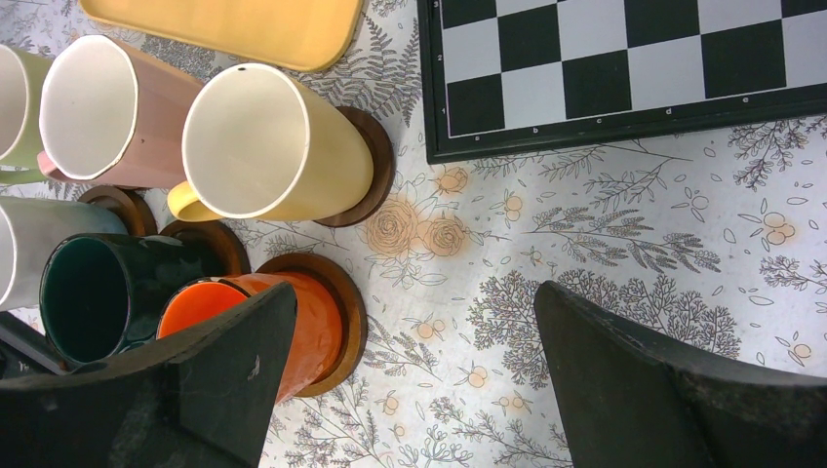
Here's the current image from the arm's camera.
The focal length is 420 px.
Prompt: Is the yellow cup seen at x=263, y=146 rightward of where the gripper currently is? Answer yes or no.
Response: No

Prompt: Depth of the yellow cup seen at x=263, y=146 from the viewer?
Response: 10 in

Prompt: The orange cup seen at x=316, y=328: nearer than 3 in to the end effector's fingertips? Answer yes or no.
Response: No

